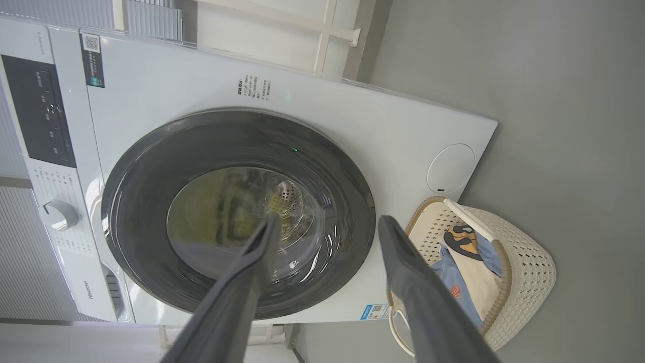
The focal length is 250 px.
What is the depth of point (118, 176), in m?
0.35
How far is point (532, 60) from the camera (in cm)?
44.0
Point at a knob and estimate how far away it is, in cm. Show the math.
Position in the image: (59, 215)
Endpoints: (51, 200), (66, 229)
Span in pixels = √((66 − 51)² + (229 − 200)²) = 33 px
Real span ≈ 5.4 cm
Depth = focal length × real span ÷ span in pixels = 250 × 5.4 ÷ 33 = 40.9 cm
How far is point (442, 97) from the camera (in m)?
0.66
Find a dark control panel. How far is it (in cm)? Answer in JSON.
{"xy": [43, 116], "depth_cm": 34.2}
